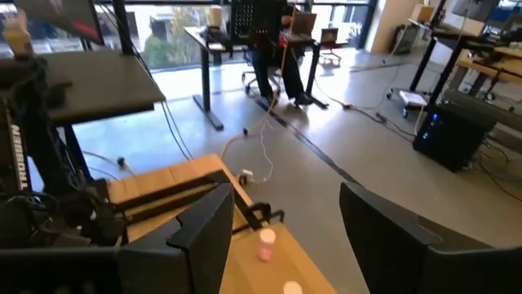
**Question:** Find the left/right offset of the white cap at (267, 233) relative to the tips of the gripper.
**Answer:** left by 1 centimeter

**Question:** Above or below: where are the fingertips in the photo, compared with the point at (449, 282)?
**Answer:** above

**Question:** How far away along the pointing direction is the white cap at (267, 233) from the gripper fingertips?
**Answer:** approximately 27 centimeters

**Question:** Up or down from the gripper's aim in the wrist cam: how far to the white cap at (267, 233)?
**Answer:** down by 24 centimeters

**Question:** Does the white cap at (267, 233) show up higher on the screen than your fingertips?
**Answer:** no

